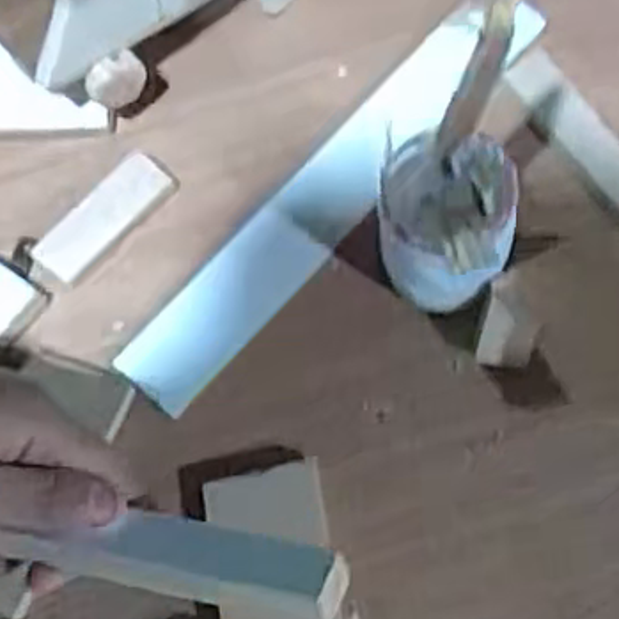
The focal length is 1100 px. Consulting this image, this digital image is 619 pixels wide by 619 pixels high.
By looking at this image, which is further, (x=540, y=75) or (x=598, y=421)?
(x=540, y=75)

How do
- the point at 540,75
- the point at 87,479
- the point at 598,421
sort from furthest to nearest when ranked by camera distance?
the point at 540,75, the point at 598,421, the point at 87,479

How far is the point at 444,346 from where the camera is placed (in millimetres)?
554

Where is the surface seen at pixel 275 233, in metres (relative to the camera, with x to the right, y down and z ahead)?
(-0.017, -0.040, 0.585)

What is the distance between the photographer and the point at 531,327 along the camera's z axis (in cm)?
54.4

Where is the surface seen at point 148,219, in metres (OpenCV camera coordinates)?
(-0.085, -0.048, 0.598)

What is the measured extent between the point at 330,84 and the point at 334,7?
0.05m

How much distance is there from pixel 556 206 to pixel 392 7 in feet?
0.50

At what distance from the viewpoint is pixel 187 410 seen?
563 mm

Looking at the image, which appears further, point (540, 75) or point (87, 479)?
point (540, 75)

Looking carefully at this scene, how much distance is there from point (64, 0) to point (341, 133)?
0.499 ft

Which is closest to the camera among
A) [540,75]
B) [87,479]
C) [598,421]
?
[87,479]

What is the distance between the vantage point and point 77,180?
0.61 m

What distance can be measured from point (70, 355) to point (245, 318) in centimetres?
9.1

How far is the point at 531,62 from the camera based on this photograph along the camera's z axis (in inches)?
23.44

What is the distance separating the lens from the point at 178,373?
57.0cm

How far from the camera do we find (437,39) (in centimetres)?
60.2

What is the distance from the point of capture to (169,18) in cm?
57.8

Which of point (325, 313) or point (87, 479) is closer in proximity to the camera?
point (87, 479)

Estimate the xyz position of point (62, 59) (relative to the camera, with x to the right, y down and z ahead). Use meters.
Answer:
(-0.120, -0.123, 0.562)

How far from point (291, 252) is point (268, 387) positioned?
7.2 cm

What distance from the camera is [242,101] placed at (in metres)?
0.61

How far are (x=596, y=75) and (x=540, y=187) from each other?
0.275 ft
